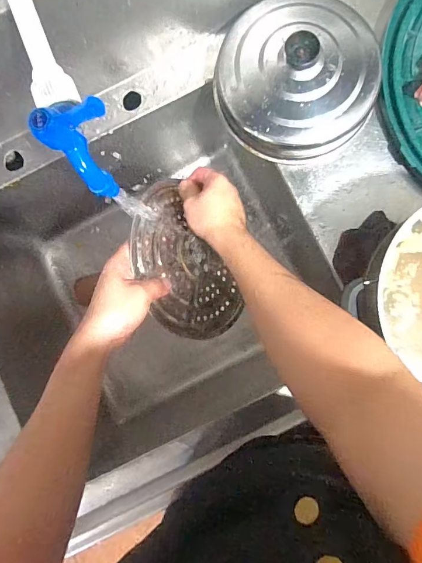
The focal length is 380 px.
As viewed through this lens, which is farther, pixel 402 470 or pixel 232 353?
pixel 232 353

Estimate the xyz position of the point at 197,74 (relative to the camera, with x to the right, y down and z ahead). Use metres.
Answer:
(-0.020, -0.315, 0.559)

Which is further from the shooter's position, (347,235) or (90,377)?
(347,235)

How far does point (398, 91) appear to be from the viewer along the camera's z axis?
519mm

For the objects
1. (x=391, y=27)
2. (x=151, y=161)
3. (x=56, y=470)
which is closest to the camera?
(x=56, y=470)

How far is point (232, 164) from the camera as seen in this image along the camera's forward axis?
0.812 metres

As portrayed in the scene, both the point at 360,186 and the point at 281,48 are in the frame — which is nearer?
the point at 281,48

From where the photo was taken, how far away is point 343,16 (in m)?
0.481

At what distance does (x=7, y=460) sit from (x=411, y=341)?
0.447m

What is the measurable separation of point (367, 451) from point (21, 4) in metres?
0.497

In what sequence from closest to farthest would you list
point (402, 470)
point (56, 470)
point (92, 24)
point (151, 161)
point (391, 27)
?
point (402, 470) < point (56, 470) < point (92, 24) < point (391, 27) < point (151, 161)

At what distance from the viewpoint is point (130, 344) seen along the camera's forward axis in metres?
0.816

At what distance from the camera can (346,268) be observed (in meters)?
0.530

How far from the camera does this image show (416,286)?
0.471 metres

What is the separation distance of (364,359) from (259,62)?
401 mm

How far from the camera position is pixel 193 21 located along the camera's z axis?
0.519m

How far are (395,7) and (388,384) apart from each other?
1.802ft

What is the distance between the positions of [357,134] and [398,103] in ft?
0.238

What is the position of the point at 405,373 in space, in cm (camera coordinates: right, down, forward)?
(15.2, 7.1, 30.2)

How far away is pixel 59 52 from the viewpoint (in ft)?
1.507

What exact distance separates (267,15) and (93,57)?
0.795ft

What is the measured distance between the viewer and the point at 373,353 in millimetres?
321

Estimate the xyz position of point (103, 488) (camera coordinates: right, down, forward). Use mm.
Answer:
(-146, 282, 559)
